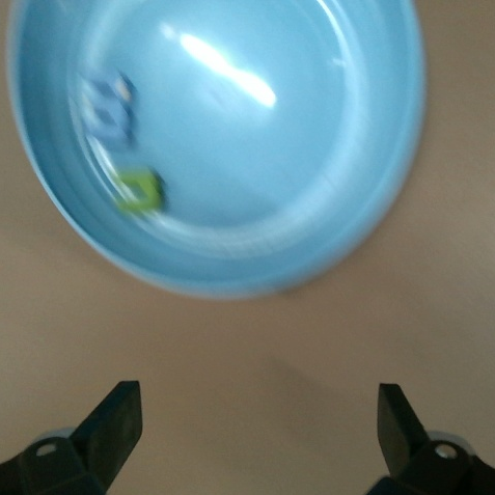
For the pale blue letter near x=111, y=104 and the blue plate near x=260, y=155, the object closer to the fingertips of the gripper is the blue plate.
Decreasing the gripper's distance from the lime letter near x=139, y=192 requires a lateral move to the left.
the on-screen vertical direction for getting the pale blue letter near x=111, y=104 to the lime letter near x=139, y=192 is down
